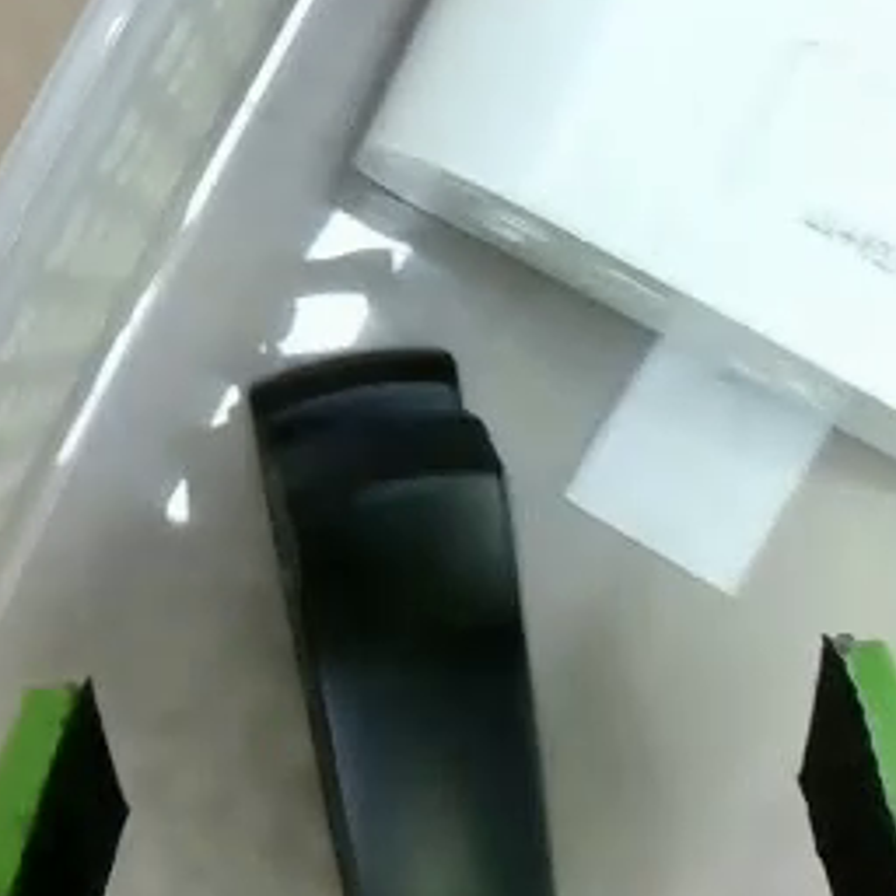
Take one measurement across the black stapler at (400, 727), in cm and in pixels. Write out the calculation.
True size ≈ 3.1 cm
Endpoints: (312, 744), (532, 702)
Size in pixels = sqrt((532 - 312)^2 + (744 - 702)^2) = 224 px
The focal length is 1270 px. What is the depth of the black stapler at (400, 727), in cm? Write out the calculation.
Distance from the camera = focal length * true size / size in pixels = 1270 * 3.1 / 224 = 17.6 cm
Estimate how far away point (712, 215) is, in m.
0.13
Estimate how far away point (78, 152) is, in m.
0.13
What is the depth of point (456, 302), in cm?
20.4
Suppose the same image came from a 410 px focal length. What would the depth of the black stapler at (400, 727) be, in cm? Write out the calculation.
Distance from the camera = focal length * true size / size in pixels = 410 * 3.1 / 224 = 5.7 cm
